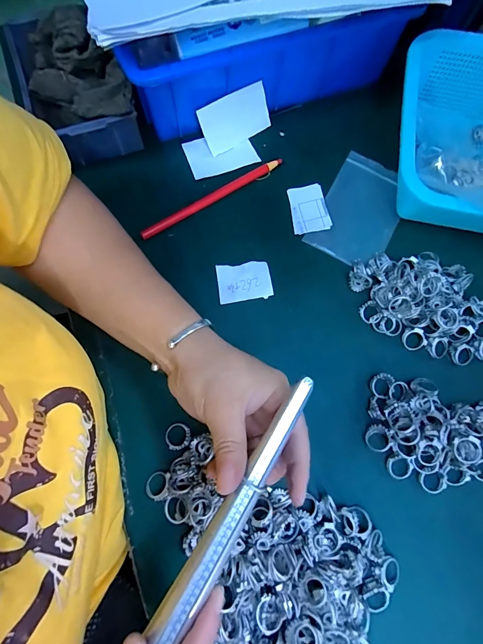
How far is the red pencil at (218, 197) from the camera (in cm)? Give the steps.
Edge pixels: (141, 236), (282, 160)
True size parallel to the image plane ≈ 16.6 cm
Apparent size = √((282 − 141)² + (236 − 160)²) = 160 px
Focal length ≈ 340 px
Depth = focal length × true size ÷ apparent size = 340 × 16.6 ÷ 160 = 35.3 cm
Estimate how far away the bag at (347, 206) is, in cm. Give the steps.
Edge pixels: (387, 168), (337, 259)
True size parallel to the image plane ≈ 10.9 cm
Apparent size = √((387 − 337)² + (259 − 168)²) = 104 px
Depth = focal length × true size ÷ apparent size = 340 × 10.9 ÷ 104 = 35.6 cm
